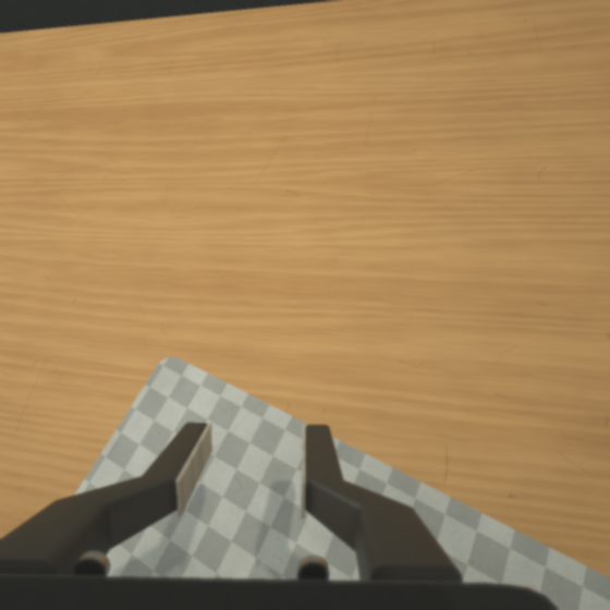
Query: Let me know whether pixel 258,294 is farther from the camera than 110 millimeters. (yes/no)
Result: yes
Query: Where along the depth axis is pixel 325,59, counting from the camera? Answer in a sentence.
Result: It's roughly 280 millimeters from the lens.
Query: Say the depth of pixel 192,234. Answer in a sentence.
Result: It's roughly 225 millimeters from the lens.
